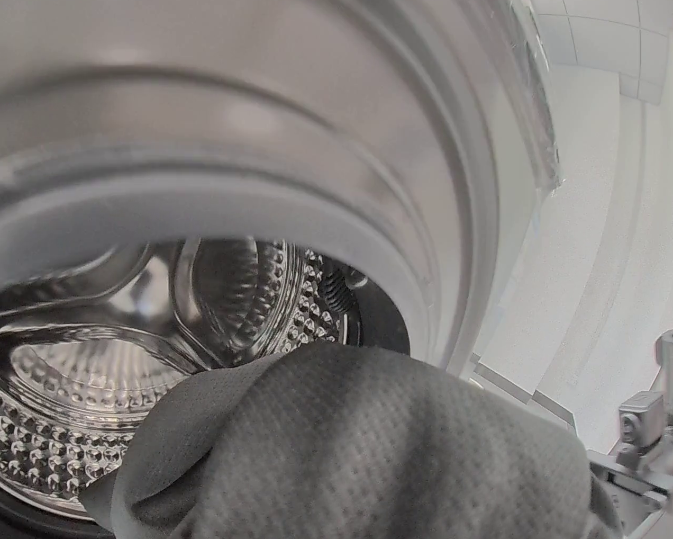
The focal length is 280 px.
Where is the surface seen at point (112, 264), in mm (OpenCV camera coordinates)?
(-260, -13, 257)

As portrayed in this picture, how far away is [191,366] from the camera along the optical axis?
1.184 feet

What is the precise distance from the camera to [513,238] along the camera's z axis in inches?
8.37

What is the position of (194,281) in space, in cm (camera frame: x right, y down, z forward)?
(-19.0, 1.3, 33.8)

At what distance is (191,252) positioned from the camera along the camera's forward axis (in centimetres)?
32.5

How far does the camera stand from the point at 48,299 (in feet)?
0.695

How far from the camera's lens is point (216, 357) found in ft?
1.286

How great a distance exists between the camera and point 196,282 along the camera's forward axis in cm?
33.9

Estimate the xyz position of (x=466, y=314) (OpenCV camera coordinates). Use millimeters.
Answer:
(115, 37, 235)

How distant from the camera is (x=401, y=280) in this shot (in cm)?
14.1

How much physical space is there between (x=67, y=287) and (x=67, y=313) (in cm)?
3.4

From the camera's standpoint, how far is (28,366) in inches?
8.00

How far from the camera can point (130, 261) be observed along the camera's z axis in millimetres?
270
